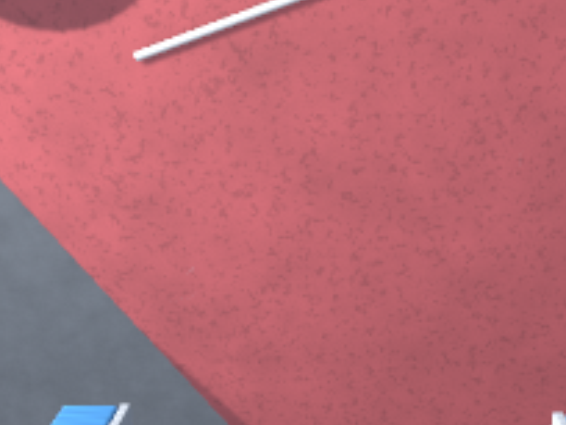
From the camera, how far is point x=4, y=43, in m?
0.392 metres
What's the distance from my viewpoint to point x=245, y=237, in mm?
444 millimetres
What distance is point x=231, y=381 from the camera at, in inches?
19.6 inches
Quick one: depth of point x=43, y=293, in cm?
136.1 centimetres
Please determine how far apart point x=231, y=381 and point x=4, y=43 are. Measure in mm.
268 millimetres
